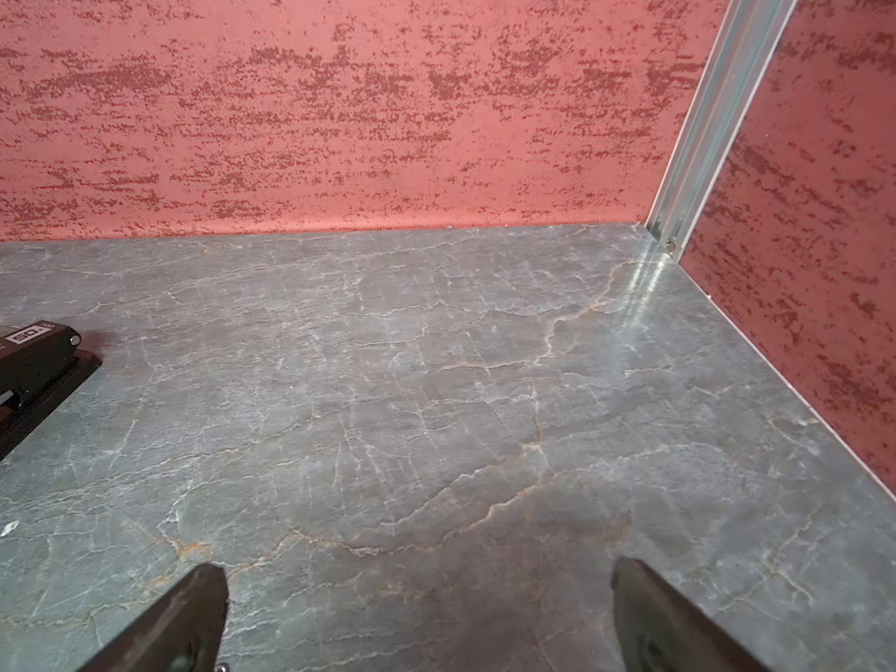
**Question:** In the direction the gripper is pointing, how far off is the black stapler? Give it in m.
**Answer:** 0.151 m

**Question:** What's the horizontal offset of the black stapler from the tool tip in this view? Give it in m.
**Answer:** left 0.229 m

